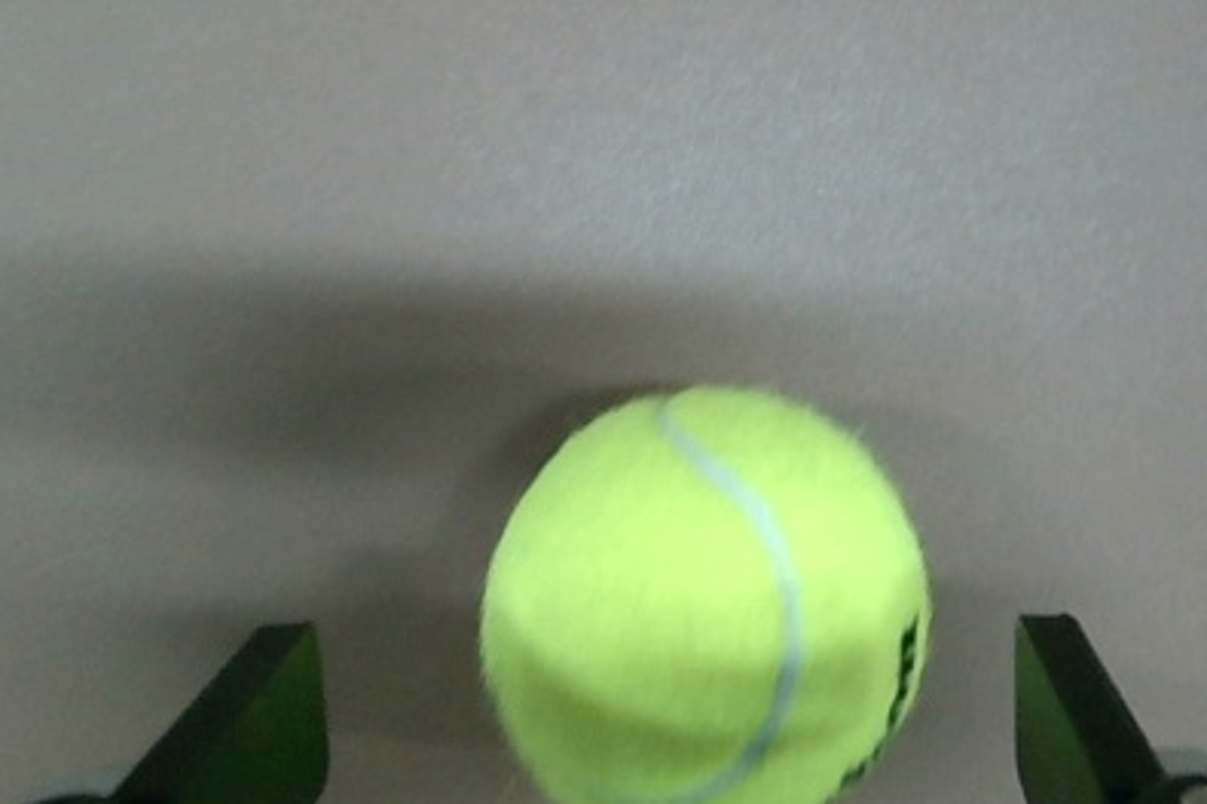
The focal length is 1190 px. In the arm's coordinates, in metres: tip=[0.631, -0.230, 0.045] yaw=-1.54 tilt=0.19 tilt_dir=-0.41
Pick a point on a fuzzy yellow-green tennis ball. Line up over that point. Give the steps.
Fuzzy yellow-green tennis ball: at (704, 615)
Where the gripper would land: (671, 658)
Gap right in the picture: about 0.004 m
Gap up in the picture: about 0.008 m
Picture right, in the arm's axes = (cos(yaw), sin(yaw)) = (cos(-1.54), sin(-1.54)) = (0.031, -1.000)
Picture up, in the arm's axes = (-sin(yaw), cos(yaw)) = (1.000, 0.031)
Move = gap right * picture right + gap up * picture up = 0.004 * (0.031, -1.000) + 0.008 * (1.000, 0.031) = (0.008, -0.004) m
Target = tip + move = (0.631, -0.230) + (0.008, -0.004) = (0.639, -0.234) m
Length of the move = sqrt(0.008^2 + (-0.004)^2) = 0.009 m
Already lined up (within 0.02 m)? 0.009 < 0.02, so yes
